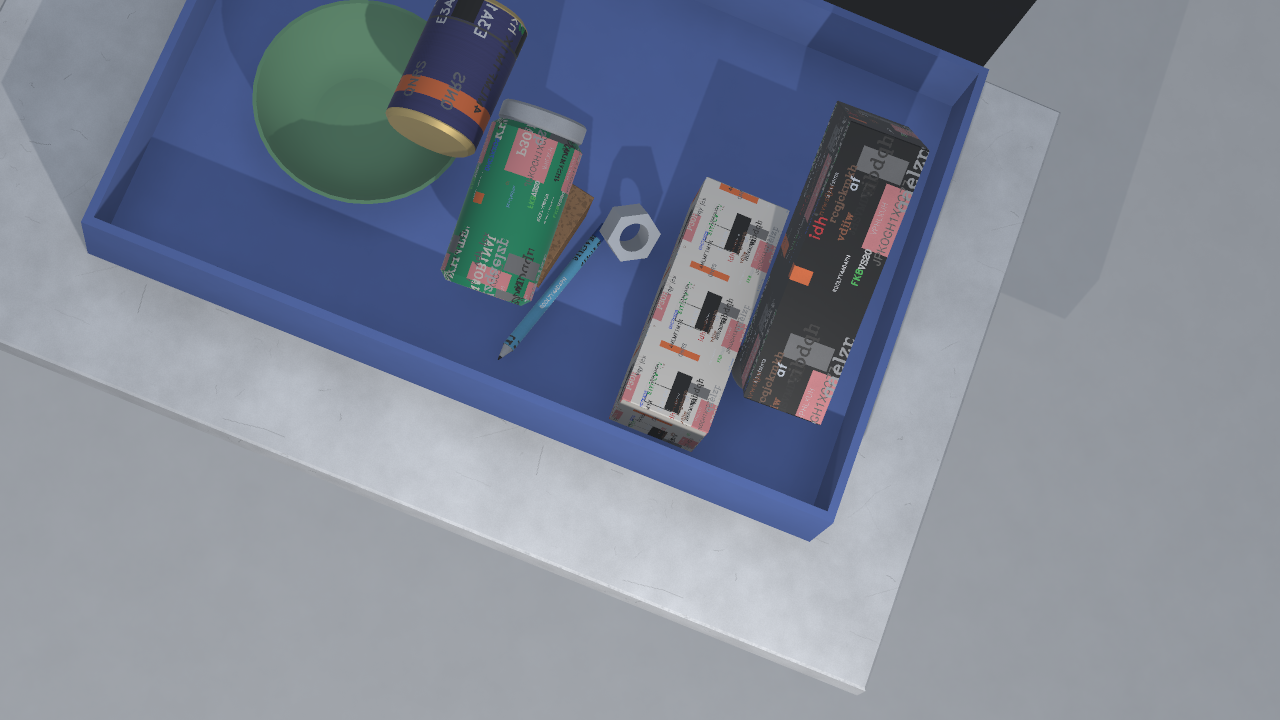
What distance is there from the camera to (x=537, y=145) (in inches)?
65.62

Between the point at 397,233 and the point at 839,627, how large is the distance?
0.462m

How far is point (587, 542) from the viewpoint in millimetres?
1739

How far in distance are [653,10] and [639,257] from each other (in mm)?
220

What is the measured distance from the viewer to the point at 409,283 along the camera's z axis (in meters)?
1.767

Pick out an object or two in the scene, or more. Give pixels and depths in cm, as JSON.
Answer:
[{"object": "jar", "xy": [514, 202], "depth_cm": 166.7}, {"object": "pen", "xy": [552, 293], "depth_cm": 177.4}]

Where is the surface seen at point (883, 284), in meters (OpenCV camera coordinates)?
(0.197, -0.061, 1.833)

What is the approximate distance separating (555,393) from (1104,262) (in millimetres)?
1295

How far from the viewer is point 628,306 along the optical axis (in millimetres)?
1792

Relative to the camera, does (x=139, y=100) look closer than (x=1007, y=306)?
Yes

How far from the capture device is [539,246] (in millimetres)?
1682

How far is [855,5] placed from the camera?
2.461 meters

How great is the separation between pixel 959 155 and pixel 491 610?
1036 millimetres

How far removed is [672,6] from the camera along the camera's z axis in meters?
1.867

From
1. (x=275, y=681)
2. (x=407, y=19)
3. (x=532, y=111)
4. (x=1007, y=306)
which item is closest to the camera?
(x=532, y=111)

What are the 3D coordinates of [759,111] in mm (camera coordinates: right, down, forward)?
(98, -204, 1855)

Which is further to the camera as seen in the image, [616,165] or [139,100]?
[616,165]

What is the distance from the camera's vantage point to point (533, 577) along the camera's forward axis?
2643 millimetres
